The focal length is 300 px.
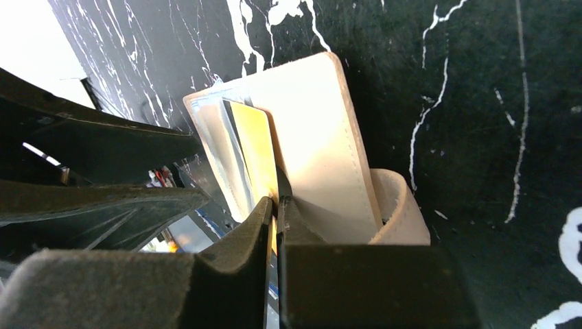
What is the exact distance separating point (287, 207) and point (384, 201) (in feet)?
0.130

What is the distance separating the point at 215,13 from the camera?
13.9 cm

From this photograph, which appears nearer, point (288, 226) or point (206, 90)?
point (288, 226)

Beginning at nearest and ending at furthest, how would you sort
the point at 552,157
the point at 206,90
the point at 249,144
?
the point at 552,157 < the point at 249,144 < the point at 206,90

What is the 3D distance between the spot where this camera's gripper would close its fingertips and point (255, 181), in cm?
2.2

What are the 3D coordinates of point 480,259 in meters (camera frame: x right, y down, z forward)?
(0.061, 0.030, 0.095)

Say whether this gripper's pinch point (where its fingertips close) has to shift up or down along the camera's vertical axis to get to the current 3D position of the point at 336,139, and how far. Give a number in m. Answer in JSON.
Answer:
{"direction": "up", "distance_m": 0.027}

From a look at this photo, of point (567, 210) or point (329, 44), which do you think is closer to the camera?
point (567, 210)

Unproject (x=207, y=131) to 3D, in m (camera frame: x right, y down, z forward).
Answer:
(-0.057, -0.024, 0.203)

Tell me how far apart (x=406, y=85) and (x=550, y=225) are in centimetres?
5.1

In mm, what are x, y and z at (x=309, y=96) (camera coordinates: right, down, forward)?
(6, -25, 105)

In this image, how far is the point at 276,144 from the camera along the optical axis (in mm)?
134

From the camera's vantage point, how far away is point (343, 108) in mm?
94

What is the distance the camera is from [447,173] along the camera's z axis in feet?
0.290

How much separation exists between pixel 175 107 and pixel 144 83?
0.066 meters

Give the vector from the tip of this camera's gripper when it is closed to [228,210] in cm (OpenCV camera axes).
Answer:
(-5.4, 2.4, 13.9)

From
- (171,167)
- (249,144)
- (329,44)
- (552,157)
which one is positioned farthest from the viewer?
(171,167)

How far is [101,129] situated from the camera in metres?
0.167

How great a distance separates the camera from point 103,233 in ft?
0.499

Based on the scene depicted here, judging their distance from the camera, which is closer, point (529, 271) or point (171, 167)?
point (529, 271)

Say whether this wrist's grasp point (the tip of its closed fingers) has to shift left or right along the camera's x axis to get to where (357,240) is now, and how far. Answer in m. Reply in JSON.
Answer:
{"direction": "right", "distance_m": 0.034}

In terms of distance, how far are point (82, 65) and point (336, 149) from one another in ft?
2.071

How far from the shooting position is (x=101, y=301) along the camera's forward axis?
0.030 m

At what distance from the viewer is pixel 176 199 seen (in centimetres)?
16.2

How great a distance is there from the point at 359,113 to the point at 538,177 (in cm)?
5.3

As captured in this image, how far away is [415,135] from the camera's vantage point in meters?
0.091

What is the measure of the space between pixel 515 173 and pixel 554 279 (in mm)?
33
